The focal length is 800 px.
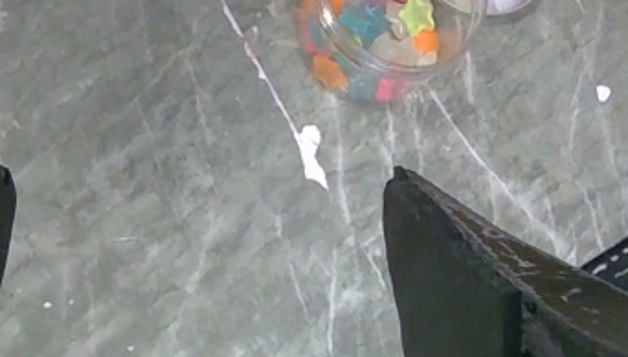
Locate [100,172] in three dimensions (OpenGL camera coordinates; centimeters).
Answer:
(-10.7, 0.3, -38.9)

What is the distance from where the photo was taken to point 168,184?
1.303ft

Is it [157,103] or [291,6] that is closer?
[157,103]

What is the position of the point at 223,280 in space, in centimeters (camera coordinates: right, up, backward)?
(-4.6, -5.0, -39.8)

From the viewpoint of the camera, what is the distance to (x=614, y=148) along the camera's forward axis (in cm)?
46.4

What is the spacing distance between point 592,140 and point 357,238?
0.489 feet

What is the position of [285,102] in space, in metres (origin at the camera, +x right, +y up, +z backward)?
(-0.016, 0.041, -0.419)

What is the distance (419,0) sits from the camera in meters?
0.431

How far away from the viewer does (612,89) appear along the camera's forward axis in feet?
1.541

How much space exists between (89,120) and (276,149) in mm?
97

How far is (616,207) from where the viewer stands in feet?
1.506

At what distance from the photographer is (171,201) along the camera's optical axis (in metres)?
0.397

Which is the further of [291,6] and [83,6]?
[291,6]

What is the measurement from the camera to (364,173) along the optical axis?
0.424 metres

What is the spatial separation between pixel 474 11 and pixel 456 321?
1.180ft

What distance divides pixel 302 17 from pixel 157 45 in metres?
0.079

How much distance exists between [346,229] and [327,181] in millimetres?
26

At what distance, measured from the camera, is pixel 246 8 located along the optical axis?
42.0 cm

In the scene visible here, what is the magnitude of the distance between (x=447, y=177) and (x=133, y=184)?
0.546 feet

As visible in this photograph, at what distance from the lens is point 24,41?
0.387 meters
